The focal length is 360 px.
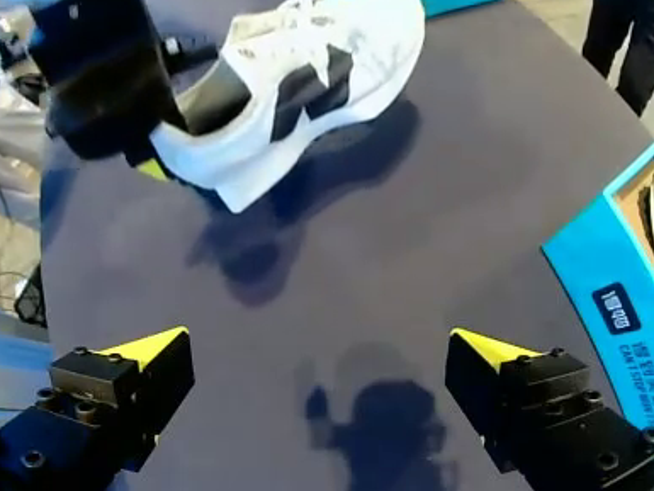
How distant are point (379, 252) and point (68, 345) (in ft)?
1.437

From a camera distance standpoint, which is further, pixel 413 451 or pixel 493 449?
pixel 413 451

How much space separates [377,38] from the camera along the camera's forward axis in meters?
0.270

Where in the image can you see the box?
[637, 296]

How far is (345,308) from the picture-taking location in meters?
0.376

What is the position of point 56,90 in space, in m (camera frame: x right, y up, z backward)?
(-0.146, 0.078, -0.138)

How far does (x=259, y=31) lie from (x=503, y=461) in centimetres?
30.6

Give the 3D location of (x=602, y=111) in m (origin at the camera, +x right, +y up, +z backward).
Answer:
(0.439, 0.196, -0.412)

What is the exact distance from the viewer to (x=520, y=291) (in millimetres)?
356

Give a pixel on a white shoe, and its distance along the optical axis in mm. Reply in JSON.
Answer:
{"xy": [298, 87], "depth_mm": 256}

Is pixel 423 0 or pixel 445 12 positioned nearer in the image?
pixel 423 0

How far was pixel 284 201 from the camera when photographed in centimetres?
42.3

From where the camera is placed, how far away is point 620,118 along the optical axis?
0.404 m

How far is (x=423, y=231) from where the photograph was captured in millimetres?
392

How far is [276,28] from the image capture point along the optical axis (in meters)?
0.250

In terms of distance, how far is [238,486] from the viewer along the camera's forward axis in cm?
32.2

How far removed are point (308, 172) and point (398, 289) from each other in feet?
0.585

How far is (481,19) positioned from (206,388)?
69.8 centimetres

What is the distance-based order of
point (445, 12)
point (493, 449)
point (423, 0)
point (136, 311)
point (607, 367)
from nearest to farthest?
1. point (493, 449)
2. point (607, 367)
3. point (136, 311)
4. point (423, 0)
5. point (445, 12)
